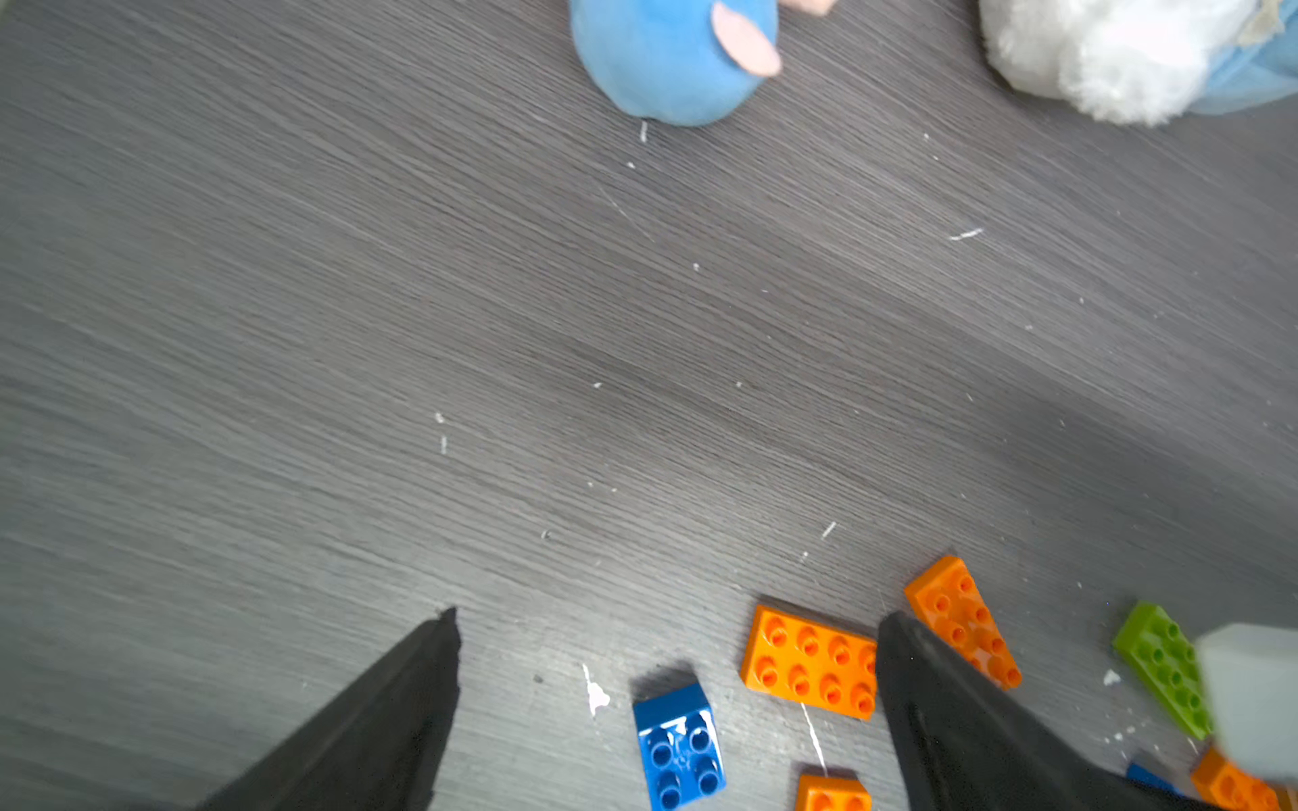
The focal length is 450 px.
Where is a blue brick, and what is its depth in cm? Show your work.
Pixel: (677, 745)
Opposite edges: (641, 754), (716, 739)
Size in pixels = √((716 - 641)² + (754 - 739)²) = 76 px
Actual size ≈ 3.0 cm
Distance = focal length × actual size / size in pixels = 450 × 3.0 / 76 = 17.8 cm
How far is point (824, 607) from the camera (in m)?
0.219
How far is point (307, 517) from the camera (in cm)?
18.0
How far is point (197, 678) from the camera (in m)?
0.169
